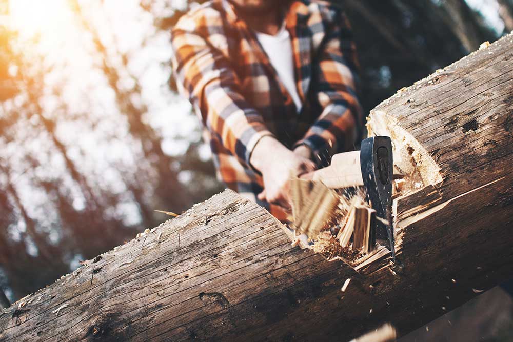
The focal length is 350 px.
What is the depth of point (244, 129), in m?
0.839
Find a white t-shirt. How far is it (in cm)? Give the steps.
Pixel: (281, 59)
Endpoints: (272, 36), (299, 111)
Span in pixels = √((299 - 272)² + (111 - 36)²) = 80 px
Physical span ≈ 23.6 cm
Distance = focal length × physical span / span in pixels = 350 × 23.6 / 80 = 103.2 cm
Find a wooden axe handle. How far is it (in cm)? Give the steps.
Pixel: (339, 172)
Endpoints: (299, 177), (359, 166)
Span in pixels = √((359 - 299)² + (177 - 166)²) = 61 px
Physical span ≈ 9.9 cm
Distance = focal length × physical span / span in pixels = 350 × 9.9 / 61 = 56.8 cm
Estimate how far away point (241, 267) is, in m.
0.520
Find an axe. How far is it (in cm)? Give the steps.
Pixel: (367, 177)
Endpoints: (351, 152), (395, 257)
Span in pixels = √((395 - 351)² + (257 - 152)²) = 114 px
Physical span ≈ 16.7 cm
Distance = focal length × physical span / span in pixels = 350 × 16.7 / 114 = 51.3 cm
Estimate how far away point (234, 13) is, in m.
1.031
